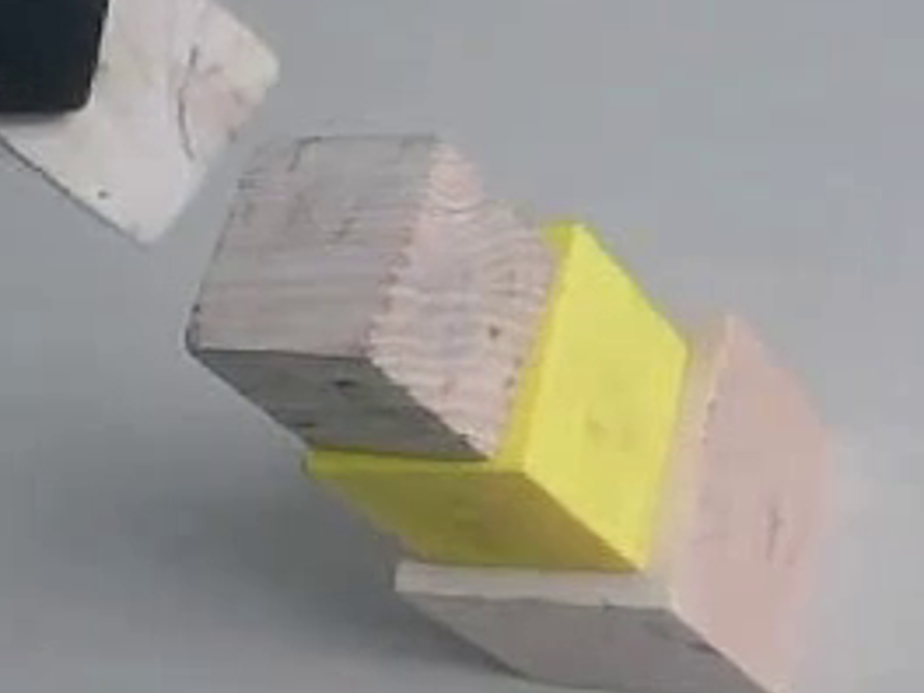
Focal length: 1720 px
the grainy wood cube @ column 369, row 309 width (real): 7 centimetres
